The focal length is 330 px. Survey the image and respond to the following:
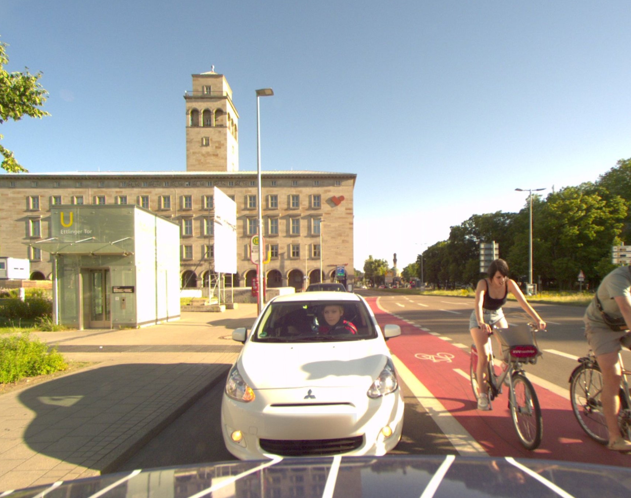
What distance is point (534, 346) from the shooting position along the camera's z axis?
301 centimetres

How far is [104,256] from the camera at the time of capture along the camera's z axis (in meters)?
11.7

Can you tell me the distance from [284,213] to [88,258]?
4620 centimetres

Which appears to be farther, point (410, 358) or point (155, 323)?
point (155, 323)

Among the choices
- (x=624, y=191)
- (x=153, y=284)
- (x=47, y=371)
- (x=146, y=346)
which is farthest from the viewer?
(x=624, y=191)

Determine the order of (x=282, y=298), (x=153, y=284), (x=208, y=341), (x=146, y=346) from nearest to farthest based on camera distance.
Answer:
1. (x=146, y=346)
2. (x=208, y=341)
3. (x=153, y=284)
4. (x=282, y=298)

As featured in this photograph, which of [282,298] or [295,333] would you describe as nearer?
[295,333]

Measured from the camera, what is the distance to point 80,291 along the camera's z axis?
11893mm

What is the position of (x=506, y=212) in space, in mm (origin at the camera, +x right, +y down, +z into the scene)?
(43352, -8108, 74155)

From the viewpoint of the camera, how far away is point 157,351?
8169 millimetres

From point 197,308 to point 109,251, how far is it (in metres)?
8.00

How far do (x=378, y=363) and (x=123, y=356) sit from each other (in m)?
6.94

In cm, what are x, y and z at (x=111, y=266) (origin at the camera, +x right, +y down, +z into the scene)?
(-685, 66, 1182)

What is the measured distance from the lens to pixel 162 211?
58505 millimetres

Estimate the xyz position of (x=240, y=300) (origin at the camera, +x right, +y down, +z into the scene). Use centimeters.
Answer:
(-618, 437, 2821)

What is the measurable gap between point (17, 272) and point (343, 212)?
4687cm

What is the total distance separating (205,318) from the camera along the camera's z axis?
16210 millimetres

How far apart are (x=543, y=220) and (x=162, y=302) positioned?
59.9m

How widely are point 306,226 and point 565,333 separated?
48.8m

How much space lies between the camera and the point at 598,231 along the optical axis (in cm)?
5186

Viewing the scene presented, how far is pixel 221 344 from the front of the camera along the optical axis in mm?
9189

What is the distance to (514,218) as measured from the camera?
70.7 meters

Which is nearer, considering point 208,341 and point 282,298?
point 208,341
